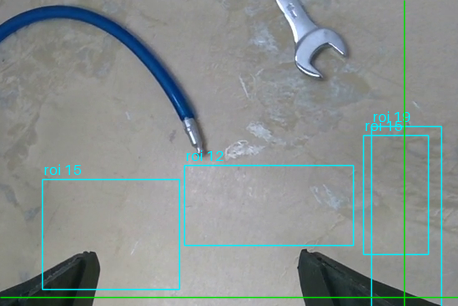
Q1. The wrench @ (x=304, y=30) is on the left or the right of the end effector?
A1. Right

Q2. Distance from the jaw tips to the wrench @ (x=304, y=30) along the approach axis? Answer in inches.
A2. 7.3 inches

